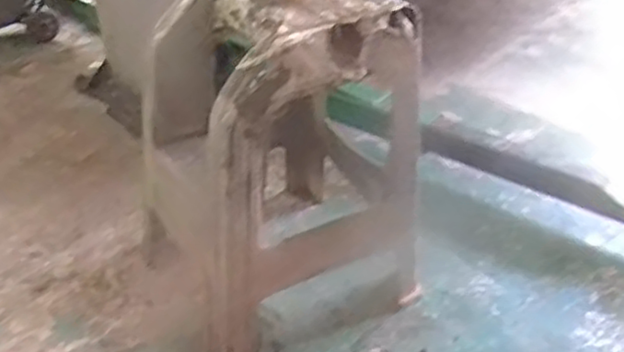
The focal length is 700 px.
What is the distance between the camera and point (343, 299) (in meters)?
1.35

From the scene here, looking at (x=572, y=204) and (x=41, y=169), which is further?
(x=41, y=169)

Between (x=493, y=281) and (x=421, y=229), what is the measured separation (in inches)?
7.42

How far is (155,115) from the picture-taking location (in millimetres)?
1299

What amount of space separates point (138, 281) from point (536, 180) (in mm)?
909

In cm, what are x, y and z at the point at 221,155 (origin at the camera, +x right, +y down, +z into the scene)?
(-14.0, -3.2, 108.1)

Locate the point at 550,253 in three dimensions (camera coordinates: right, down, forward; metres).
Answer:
(0.495, 0.162, 1.498)

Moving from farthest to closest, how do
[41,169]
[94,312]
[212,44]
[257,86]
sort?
[41,169] → [94,312] → [212,44] → [257,86]

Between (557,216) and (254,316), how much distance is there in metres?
0.72

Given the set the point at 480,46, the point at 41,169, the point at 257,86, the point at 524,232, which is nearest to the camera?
the point at 257,86

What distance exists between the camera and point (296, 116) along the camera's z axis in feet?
5.21

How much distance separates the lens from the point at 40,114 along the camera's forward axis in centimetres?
205.6

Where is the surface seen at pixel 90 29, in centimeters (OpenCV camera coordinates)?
(-80.5, -53.1, 251.1)

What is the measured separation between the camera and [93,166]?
1.81 meters

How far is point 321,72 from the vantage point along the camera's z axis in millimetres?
1057

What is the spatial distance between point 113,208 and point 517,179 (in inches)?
37.11

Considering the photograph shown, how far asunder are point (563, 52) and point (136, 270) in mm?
1651

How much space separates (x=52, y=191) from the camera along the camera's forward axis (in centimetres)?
168.3

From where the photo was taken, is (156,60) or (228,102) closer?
(228,102)

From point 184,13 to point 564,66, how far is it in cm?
159.5

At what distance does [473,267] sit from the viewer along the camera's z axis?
4.824ft

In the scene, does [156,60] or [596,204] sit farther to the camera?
[596,204]

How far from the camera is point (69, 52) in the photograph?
2424 mm
